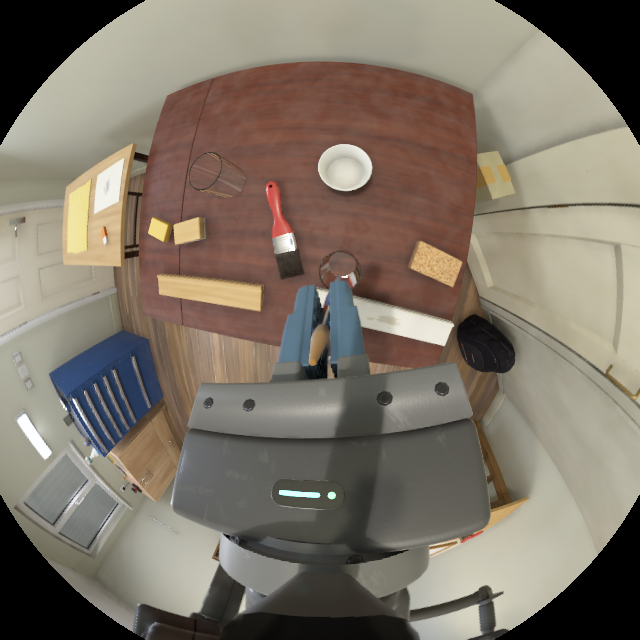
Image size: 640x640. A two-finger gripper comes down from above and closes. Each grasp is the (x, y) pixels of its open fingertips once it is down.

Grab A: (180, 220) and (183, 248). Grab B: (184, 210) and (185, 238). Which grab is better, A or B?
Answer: A

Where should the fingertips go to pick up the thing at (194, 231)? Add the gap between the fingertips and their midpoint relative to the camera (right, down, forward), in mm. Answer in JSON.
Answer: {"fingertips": [[191, 217], [192, 245]], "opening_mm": 75, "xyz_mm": [-326, -225, 462]}

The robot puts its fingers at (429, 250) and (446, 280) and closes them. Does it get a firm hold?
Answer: No

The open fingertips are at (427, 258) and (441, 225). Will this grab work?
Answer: No

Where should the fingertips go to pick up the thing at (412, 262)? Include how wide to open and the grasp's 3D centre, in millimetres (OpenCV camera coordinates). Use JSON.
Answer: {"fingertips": [[427, 281], [440, 246]], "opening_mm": 83, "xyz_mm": [248, -122, 423]}

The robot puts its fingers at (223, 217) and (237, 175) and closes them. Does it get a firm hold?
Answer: No

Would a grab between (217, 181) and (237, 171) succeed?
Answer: No

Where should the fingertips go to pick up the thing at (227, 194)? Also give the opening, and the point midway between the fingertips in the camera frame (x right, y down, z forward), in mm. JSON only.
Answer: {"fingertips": [[211, 197], [232, 158]], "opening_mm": 90, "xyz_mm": [-197, -285, 345]}

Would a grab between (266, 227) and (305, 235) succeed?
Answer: Yes

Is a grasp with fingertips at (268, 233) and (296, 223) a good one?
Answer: Yes

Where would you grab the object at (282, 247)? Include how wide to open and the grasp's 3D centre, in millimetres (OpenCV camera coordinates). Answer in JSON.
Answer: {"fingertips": [[269, 231], [296, 223]], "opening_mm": 63, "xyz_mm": [-81, -200, 442]}

